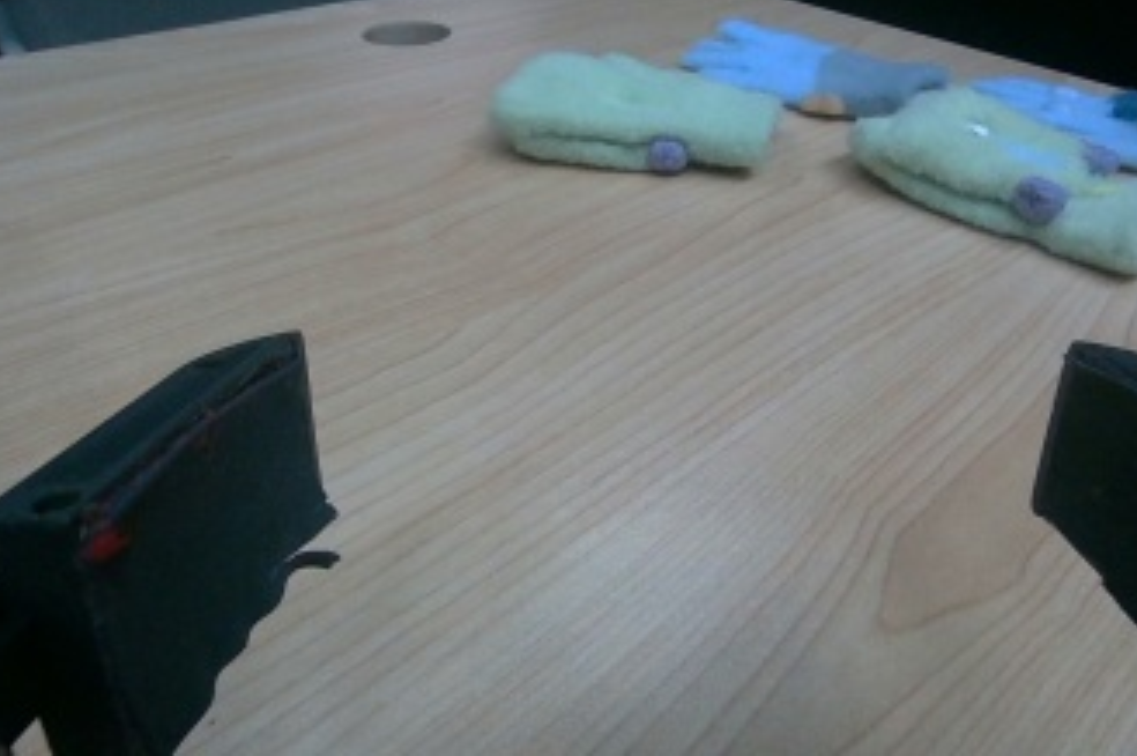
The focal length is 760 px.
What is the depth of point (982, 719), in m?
0.129
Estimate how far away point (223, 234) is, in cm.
24.8
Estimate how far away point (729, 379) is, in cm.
19.8
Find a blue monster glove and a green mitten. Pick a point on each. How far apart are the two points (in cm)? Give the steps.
Blue monster glove: pixel (830, 81), depth: about 35.1 cm
Green mitten: pixel (615, 112), depth: about 28.8 cm
Gap across the image: about 10.7 cm
Depth gap = 35.1 - 28.8 = 6.3 cm
Distance = sqrt(gap across the image^2 + depth gap^2) = sqrt(10.7^2 + 6.3^2) = 12.4 cm
